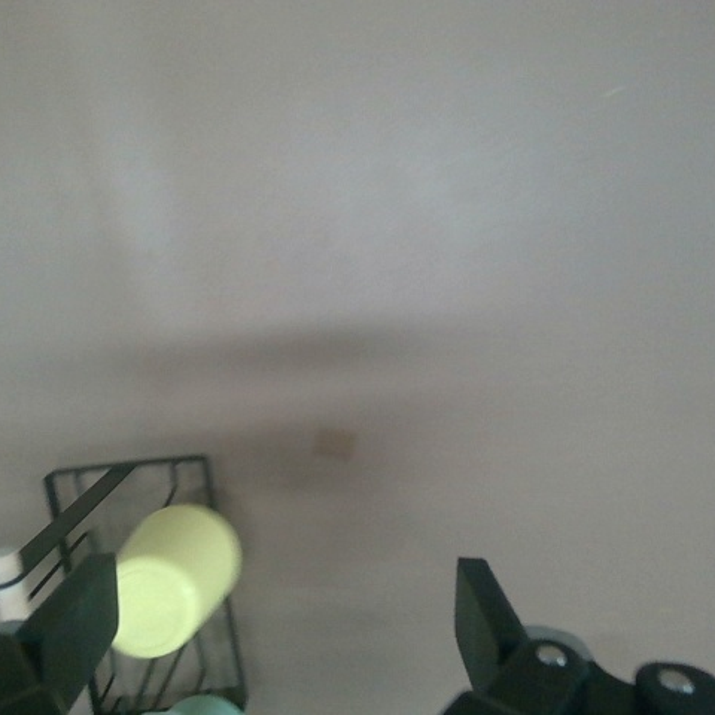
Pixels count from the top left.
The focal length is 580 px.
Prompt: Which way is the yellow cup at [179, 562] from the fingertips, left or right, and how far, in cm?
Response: Left 7.2 centimeters.

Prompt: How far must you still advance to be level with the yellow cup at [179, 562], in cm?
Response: 15.0 centimeters.

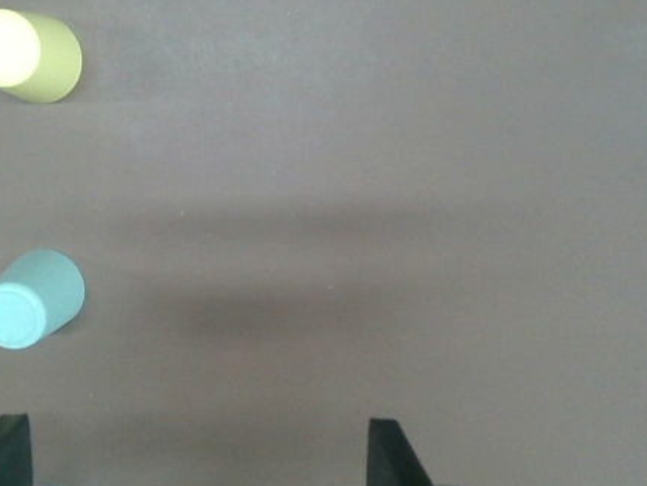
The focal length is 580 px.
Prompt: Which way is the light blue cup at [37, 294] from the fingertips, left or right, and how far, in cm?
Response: Left 15.2 centimeters.

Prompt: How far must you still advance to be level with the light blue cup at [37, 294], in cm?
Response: 29.5 centimeters.

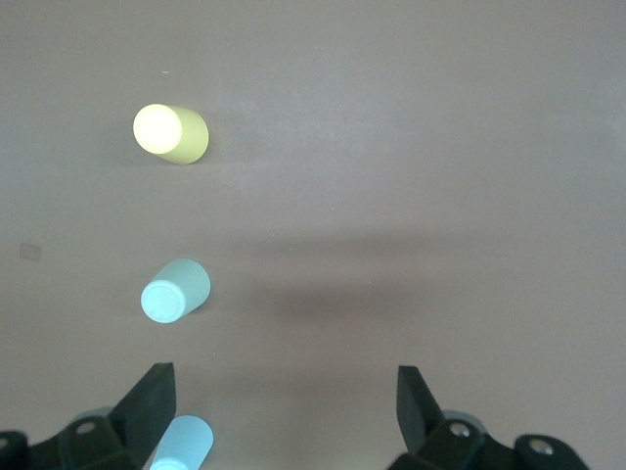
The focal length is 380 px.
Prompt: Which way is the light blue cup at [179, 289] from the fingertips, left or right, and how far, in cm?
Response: Left 15.4 centimeters.

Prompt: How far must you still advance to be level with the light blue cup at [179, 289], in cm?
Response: 30.1 centimeters.

